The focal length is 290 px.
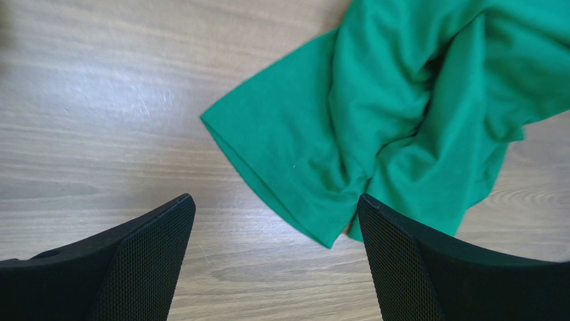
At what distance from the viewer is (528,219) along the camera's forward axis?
40.2 centimetres

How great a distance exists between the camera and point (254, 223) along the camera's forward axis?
9.94 inches

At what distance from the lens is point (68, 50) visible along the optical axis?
0.192 m

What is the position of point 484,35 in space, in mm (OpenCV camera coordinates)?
(168, -109, 243)

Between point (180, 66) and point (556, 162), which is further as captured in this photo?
point (556, 162)

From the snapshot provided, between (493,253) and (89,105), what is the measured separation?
0.237 metres

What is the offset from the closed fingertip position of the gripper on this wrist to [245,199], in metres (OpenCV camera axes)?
(-0.030, 0.012, 0.099)

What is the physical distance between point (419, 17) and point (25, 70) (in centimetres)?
29.3

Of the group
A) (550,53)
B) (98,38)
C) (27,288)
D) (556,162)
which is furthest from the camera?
(556,162)

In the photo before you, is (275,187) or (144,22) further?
(275,187)

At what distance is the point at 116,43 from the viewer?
0.661 feet

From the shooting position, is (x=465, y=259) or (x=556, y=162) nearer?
(x=465, y=259)

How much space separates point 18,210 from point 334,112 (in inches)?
9.50

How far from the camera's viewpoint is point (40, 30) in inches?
7.29

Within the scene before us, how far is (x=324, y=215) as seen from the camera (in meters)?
0.276

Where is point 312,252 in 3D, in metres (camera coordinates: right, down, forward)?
(0.025, 0.084, 0.277)

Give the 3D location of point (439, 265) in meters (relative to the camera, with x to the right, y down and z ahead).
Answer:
(0.038, 0.025, 0.071)

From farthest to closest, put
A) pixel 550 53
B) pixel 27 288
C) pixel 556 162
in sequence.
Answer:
1. pixel 556 162
2. pixel 550 53
3. pixel 27 288

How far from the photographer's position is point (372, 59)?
245 mm

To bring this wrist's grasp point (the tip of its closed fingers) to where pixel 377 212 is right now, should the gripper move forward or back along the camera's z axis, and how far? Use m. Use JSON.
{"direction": "back", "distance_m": 0.030}

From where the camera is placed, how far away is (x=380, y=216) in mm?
114

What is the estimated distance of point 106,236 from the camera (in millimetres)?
91

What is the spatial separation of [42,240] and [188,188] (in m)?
0.101

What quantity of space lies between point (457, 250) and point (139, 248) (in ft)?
0.312

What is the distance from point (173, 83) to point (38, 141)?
95mm

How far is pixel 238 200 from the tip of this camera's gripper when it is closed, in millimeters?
103

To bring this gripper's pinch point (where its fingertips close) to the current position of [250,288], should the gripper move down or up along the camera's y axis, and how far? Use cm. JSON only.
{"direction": "down", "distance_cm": 9.2}
